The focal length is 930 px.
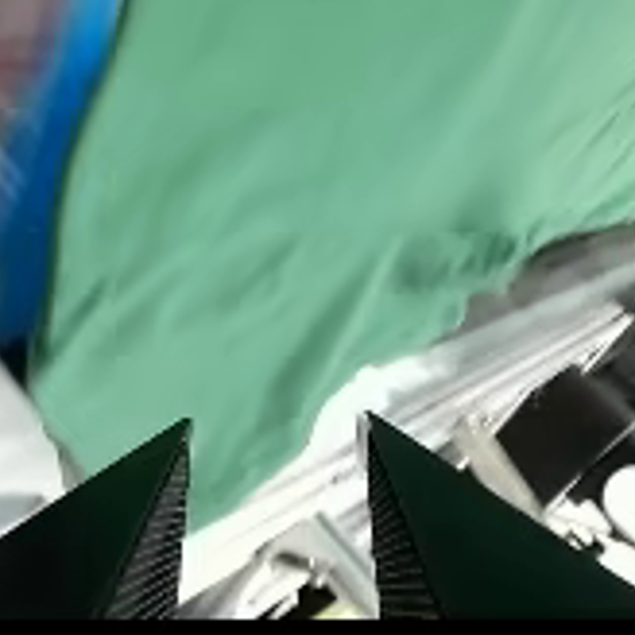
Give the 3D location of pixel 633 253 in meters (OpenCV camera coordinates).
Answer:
(0.248, -0.050, 0.745)

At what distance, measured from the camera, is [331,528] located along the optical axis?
19.25 inches

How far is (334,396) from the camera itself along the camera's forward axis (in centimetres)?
44.8

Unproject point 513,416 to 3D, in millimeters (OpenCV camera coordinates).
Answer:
(160, 81, 772)

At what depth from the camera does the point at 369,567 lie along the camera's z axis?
485 millimetres

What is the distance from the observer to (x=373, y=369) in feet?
1.531

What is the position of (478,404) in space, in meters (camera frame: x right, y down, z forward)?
(0.112, 0.061, 0.658)

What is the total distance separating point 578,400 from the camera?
2.505 feet

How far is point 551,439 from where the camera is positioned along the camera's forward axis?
0.758m

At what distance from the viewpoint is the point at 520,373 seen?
0.721 meters

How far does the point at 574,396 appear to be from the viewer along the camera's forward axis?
2.509 feet

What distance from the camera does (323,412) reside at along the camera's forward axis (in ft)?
1.480
